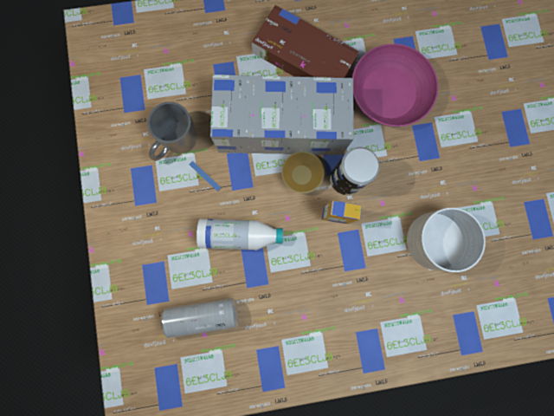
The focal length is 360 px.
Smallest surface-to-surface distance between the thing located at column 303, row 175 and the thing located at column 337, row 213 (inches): 1.5 in
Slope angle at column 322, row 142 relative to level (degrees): 89°
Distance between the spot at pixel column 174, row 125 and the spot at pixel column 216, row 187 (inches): 6.1 in
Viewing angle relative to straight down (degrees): 7°
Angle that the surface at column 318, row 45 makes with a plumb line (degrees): 90°
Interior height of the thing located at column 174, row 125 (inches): 3.1 in
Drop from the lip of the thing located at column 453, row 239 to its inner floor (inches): 2.7 in
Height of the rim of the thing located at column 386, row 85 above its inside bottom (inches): 1.4 in
